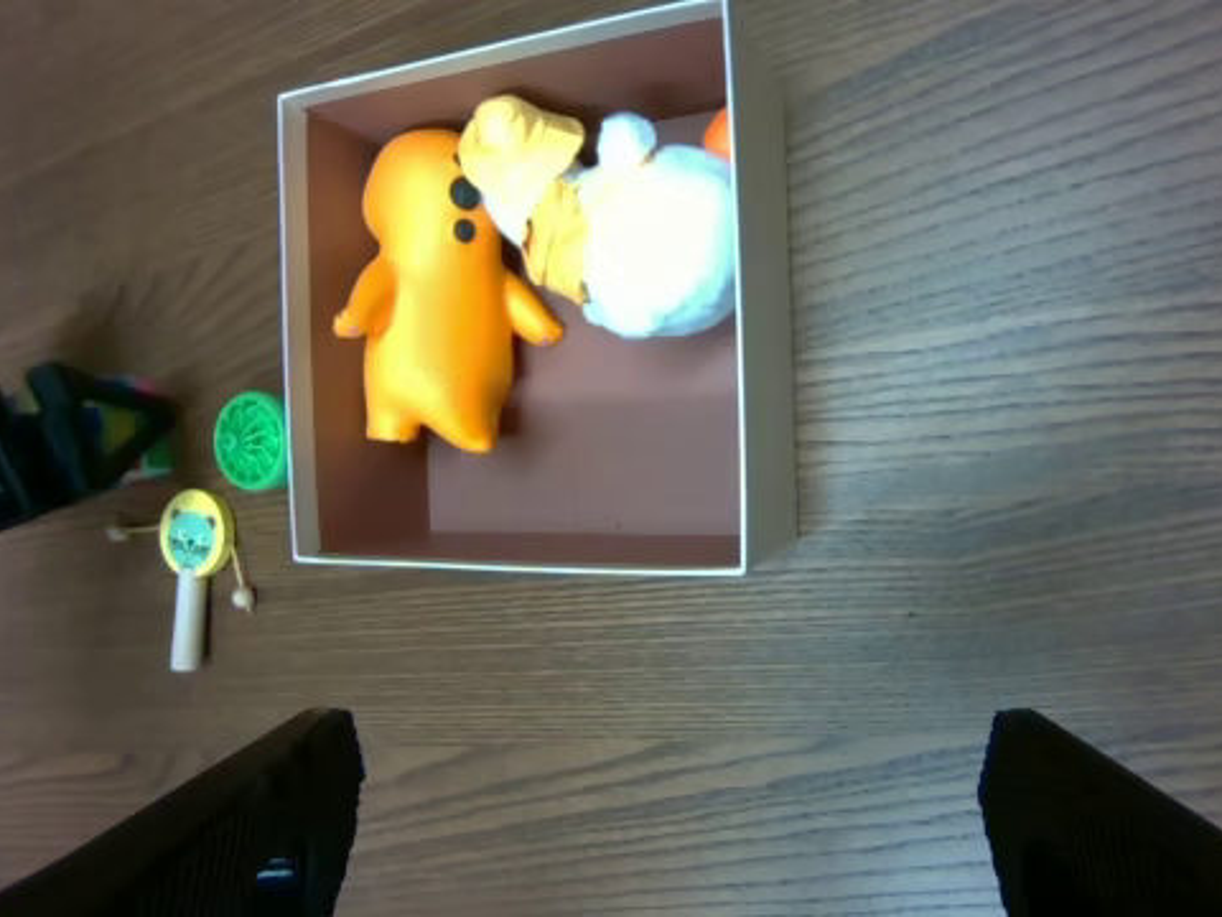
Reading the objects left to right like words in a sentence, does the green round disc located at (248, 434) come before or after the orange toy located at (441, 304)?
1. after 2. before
2
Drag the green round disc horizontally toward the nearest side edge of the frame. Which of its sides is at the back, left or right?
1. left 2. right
2
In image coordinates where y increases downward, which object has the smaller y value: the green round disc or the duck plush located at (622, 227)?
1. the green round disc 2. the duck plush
2
